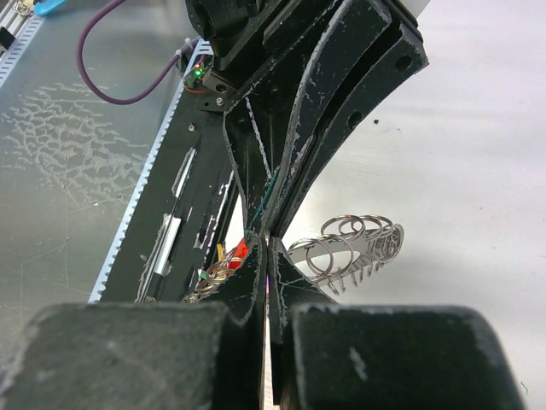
So how far is the point at x=119, y=286 from the point at x=127, y=248? Answer in cm. A rough figure will do. Answer in a sentence. As the crow flies, the point at x=119, y=286 to the point at x=127, y=248 is 5cm.
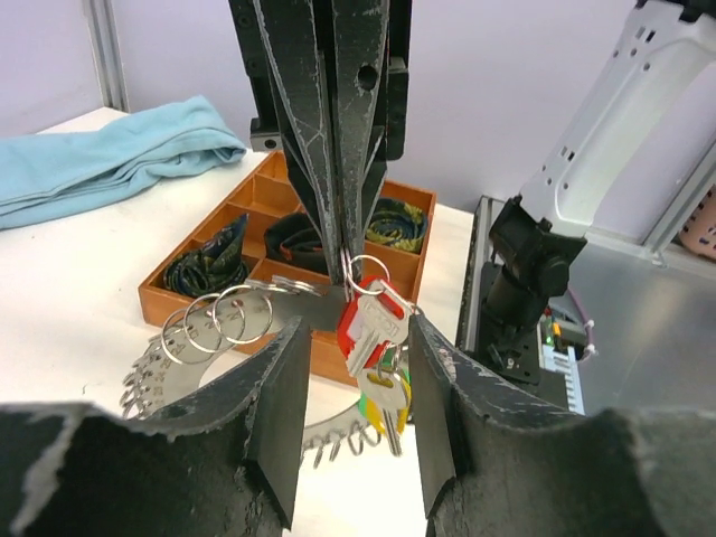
So how far is the point at x=97, y=79 from the point at x=95, y=293? Answer in cm. A rough figure will do. Answer in a sentence. As the crow flies, the point at x=97, y=79 to the point at x=95, y=293 is 55cm.
